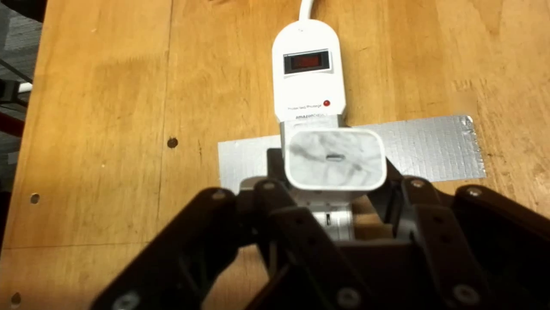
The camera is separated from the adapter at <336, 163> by 140 mm.
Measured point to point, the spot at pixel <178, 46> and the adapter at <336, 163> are 218 mm apart.
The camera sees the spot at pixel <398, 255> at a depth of 91 mm.
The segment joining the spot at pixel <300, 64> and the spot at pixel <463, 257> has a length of 176 mm.
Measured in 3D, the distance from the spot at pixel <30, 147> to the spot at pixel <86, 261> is 125 mm.
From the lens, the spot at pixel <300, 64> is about 227 mm away.
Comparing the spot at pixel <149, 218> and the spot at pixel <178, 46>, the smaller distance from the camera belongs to the spot at pixel <149, 218>.
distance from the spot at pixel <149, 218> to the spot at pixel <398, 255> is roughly 213 mm
